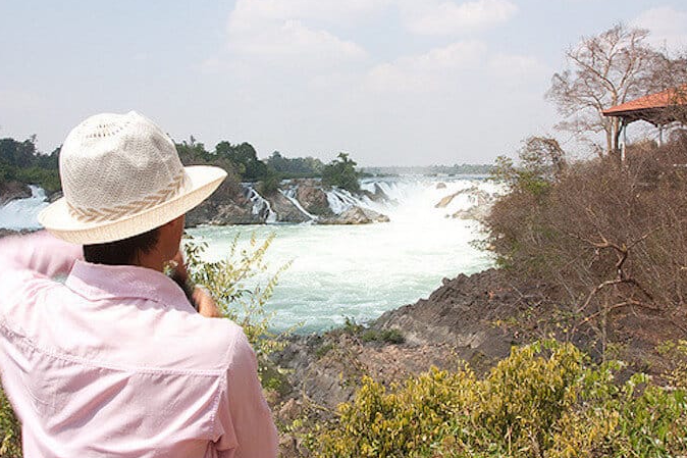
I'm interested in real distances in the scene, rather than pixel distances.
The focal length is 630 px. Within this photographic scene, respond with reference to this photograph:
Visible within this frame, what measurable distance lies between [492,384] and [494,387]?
0.06 ft

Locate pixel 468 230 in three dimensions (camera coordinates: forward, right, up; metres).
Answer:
(21.36, 4.26, -0.03)

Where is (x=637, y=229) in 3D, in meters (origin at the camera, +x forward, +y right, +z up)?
(8.25, 3.87, 0.00)

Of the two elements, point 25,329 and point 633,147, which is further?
point 633,147

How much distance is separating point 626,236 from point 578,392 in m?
6.73

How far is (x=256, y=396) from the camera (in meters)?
0.77

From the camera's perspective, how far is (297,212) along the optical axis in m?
26.4

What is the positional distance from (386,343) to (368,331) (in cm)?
54

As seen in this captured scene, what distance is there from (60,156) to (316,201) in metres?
26.1

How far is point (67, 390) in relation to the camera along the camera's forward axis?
2.56 feet

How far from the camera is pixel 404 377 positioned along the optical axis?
530 cm

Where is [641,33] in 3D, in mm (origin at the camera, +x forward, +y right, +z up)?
(14371, 6846, 4494)

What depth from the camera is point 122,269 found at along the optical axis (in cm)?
81

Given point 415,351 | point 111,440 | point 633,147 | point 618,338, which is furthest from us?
point 633,147

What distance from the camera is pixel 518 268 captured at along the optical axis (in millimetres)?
10487

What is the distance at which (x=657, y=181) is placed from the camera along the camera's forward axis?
9633 mm

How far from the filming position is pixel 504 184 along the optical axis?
1253 cm

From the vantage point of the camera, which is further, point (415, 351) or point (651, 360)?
point (415, 351)

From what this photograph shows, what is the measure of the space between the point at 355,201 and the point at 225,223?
597 centimetres

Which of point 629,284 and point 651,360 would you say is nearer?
point 651,360

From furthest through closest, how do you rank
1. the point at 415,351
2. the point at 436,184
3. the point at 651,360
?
1. the point at 436,184
2. the point at 415,351
3. the point at 651,360

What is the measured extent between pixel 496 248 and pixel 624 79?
646 centimetres

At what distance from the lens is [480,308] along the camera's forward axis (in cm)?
992
